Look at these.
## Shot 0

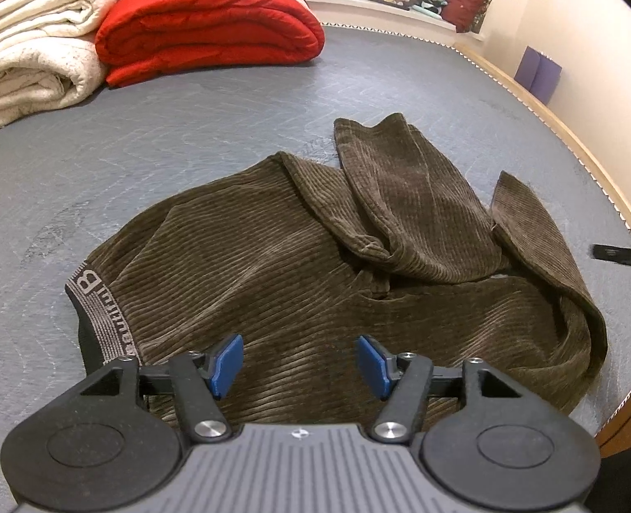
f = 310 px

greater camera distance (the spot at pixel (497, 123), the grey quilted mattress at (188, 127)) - the spot at pixel (497, 123)
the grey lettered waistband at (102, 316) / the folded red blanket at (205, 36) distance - 662 mm
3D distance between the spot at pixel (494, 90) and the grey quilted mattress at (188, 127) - 1047 mm
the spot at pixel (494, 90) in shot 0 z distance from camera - 867 mm
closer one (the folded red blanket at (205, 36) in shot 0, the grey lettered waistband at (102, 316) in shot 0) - the grey lettered waistband
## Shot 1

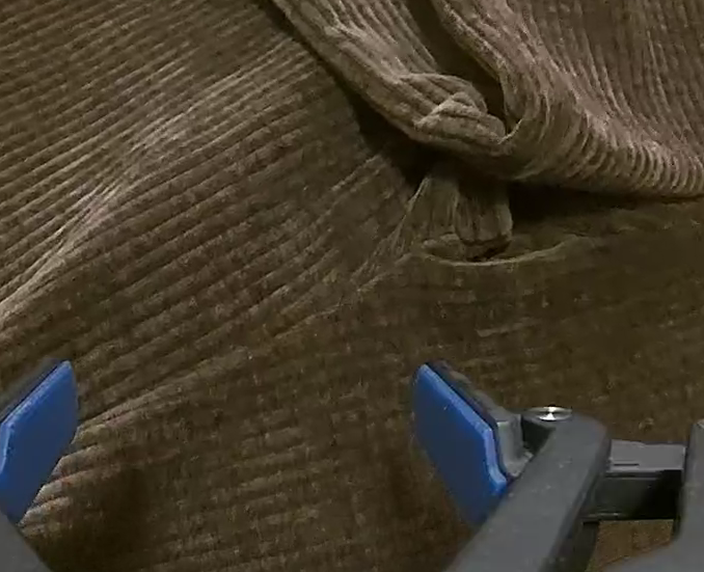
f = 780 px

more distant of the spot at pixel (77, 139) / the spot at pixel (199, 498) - the spot at pixel (77, 139)
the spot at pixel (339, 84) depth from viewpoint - 281 mm
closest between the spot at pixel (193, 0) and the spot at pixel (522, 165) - the spot at pixel (522, 165)
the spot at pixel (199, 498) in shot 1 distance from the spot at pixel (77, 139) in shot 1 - 143 mm
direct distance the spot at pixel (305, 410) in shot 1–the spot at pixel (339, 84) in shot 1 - 124 mm
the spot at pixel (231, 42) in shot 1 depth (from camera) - 301 mm
